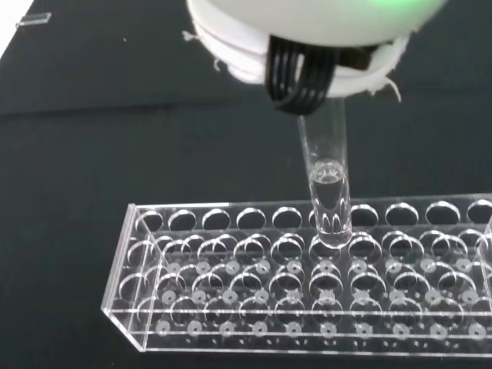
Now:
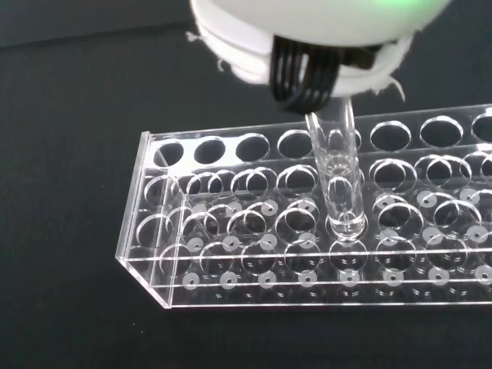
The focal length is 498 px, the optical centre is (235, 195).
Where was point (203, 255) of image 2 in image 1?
[173, 308]
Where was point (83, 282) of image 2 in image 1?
[71, 327]
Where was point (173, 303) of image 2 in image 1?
[147, 346]
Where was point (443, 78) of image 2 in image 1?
[379, 165]
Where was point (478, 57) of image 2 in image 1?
[409, 148]
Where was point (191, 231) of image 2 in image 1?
[166, 285]
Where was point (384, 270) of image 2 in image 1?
[322, 324]
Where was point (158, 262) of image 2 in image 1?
[136, 313]
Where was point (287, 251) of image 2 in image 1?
[242, 306]
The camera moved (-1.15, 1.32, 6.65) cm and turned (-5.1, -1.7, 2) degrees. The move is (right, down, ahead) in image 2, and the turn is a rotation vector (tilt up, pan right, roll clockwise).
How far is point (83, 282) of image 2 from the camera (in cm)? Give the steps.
Same point in image 1: (71, 327)
Lens distortion: small
With the camera's turn undone = (71, 327) rotated by (5.1, 1.7, -2) degrees = (94, 285)
Parallax in x = 94 - 83 = 11 px
Pixels from centre = 94 - 235 = -141 px
Depth = (focal length * move right - pixels from centre * move ahead) / parallax = (498 * (-1.15) - (-141) * 6.65) / 11 = (-572.7 - (-937.65)) / 11 = 364.95 / 11 = 33.2 cm
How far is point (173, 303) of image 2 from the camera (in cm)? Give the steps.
Same point in image 1: (147, 346)
Lens distortion: small
With the camera's turn undone = (147, 346) rotated by (5.1, 1.7, -2) degrees = (168, 301)
Parallax in x = 168 - 173 = -5 px, too small to triangulate
Depth ~ 30.2 cm
